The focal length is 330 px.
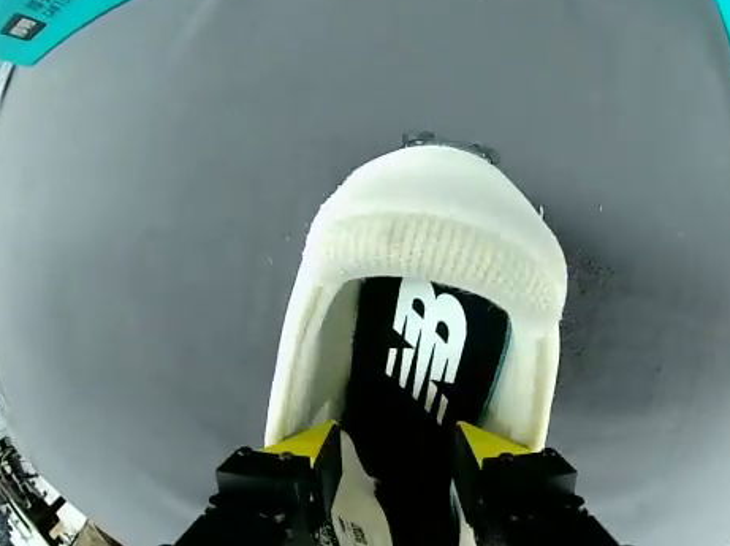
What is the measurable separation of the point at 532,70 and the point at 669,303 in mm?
158

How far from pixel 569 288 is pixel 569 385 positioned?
0.186 ft

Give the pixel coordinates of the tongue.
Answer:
[355, 521]

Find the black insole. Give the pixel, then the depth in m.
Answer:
[425, 358], 0.112 m

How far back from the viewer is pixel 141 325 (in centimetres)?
18.5

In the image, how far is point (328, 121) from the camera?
154mm

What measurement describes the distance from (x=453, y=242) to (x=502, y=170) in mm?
95

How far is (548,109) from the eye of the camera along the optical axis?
138mm

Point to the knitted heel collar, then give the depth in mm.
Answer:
(437, 252), 75 mm

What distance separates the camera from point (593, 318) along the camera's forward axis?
0.148 meters

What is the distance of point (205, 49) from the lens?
0.156 metres

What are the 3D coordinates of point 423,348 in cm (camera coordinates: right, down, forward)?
(2.0, 2.6, 11.2)

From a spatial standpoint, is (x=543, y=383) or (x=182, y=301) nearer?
(x=543, y=383)

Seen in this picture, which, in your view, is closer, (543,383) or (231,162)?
(543,383)

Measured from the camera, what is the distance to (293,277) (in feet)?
0.543

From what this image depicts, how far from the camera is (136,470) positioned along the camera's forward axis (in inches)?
8.38

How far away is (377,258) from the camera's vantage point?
82 millimetres

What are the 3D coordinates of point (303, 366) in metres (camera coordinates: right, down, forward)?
(-0.019, 0.028, 0.096)

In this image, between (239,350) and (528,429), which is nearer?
(528,429)

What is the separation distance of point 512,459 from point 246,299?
0.482 feet
